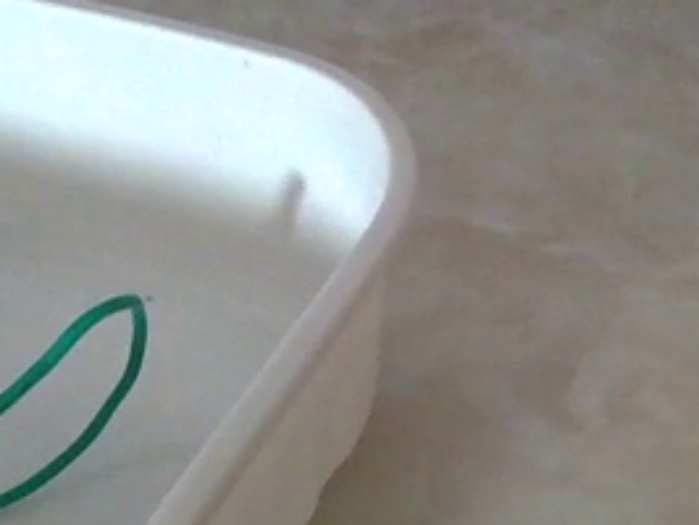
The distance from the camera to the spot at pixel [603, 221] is 27.5 cm.
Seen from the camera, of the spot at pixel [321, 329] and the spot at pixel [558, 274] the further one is the spot at pixel [558, 274].
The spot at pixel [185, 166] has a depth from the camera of 24.8 cm.
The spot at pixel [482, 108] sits 31.9 cm from the camera.
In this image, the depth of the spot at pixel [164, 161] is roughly 25.0 cm.
